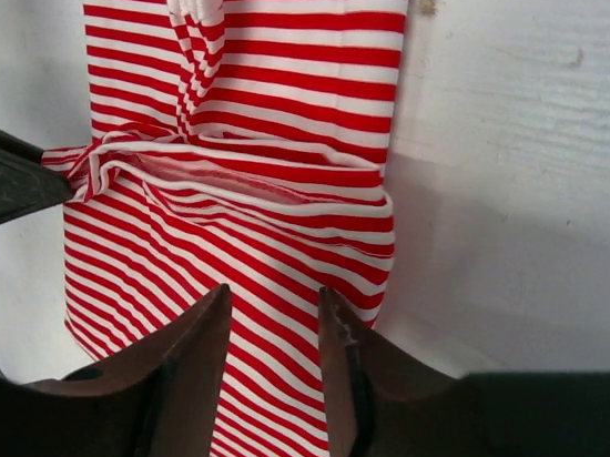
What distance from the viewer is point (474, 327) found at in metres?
0.138

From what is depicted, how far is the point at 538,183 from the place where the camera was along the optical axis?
120mm

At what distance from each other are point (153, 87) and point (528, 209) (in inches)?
6.82

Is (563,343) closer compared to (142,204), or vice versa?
(563,343)

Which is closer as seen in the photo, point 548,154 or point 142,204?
point 548,154

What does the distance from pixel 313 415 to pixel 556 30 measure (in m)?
0.150

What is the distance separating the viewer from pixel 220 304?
0.125 m

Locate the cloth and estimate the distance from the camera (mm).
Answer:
[125, 236], 237 mm

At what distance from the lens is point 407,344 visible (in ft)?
0.507

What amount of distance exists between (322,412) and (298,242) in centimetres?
6.8

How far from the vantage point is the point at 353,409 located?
0.065 meters

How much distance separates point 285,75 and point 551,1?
0.271ft

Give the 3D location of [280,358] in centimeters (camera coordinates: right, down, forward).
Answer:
(-1.0, 5.3, 17.4)

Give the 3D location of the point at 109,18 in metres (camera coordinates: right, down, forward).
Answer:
(-0.099, -0.107, 0.220)

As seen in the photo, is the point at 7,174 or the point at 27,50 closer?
the point at 7,174

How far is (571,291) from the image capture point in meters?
0.119

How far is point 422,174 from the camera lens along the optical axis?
0.460ft

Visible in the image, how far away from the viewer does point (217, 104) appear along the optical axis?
178 mm
